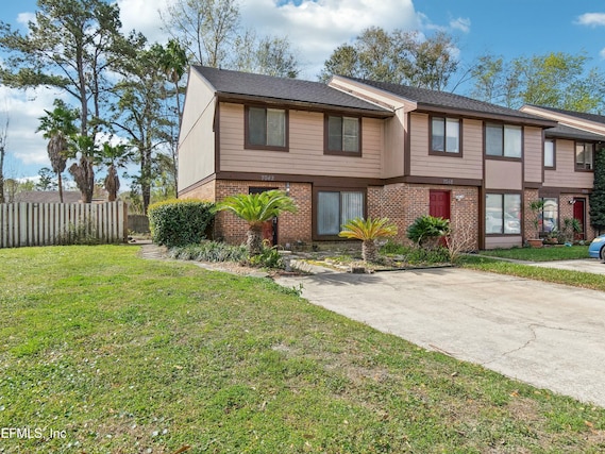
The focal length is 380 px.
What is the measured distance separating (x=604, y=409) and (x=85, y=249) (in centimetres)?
1308

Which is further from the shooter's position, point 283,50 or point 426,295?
point 283,50

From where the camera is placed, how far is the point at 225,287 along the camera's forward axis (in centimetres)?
637

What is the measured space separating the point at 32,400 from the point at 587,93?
40.8 metres

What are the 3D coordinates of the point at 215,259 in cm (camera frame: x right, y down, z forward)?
(-232, 88, 1007)

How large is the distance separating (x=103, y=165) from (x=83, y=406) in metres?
23.4

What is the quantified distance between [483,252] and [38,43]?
27.7m

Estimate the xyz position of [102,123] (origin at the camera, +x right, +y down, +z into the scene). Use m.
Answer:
(-13.83, -7.13, 26.00)

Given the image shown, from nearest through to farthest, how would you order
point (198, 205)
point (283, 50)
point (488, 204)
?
point (198, 205), point (488, 204), point (283, 50)

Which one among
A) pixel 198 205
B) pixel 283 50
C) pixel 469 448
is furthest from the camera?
pixel 283 50

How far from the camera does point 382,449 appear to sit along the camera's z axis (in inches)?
91.5

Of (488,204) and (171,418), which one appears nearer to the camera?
(171,418)

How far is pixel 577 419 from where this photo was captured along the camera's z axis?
9.22 feet

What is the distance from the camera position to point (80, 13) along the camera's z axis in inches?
935

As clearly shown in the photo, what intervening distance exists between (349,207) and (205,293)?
945 cm

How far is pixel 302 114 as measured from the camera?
44.5 ft

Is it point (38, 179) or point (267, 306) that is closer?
point (267, 306)

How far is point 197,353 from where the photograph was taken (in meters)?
3.58

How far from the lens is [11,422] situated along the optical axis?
2428mm

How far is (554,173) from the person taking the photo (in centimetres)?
1869

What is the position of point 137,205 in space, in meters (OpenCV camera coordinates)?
(-12.98, -1.67, 29.67)

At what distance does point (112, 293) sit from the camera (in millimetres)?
5663

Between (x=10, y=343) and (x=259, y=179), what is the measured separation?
9901mm
